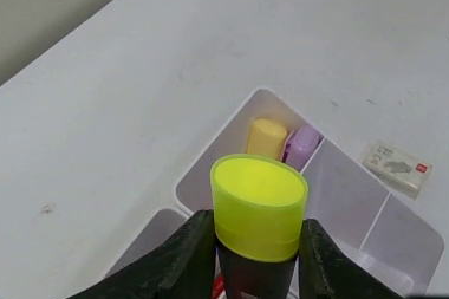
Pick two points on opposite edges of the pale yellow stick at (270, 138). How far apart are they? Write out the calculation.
Physical size ≈ 2.4 cm
Edges: (249, 133), (285, 142)
Size in pixels = sqrt((285 - 249)^2 + (142 - 133)^2) = 37 px
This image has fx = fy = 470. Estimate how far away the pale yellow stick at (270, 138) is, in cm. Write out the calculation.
Distance = focal length * physical size / size in pixels = 470 * 2.4 / 37 = 30.5 cm
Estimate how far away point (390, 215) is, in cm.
31.1
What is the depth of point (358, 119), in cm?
44.9
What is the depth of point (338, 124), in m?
0.445
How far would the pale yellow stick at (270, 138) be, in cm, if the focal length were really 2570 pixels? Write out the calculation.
Distance = focal length * physical size / size in pixels = 2570 * 2.4 / 37 = 166.7 cm
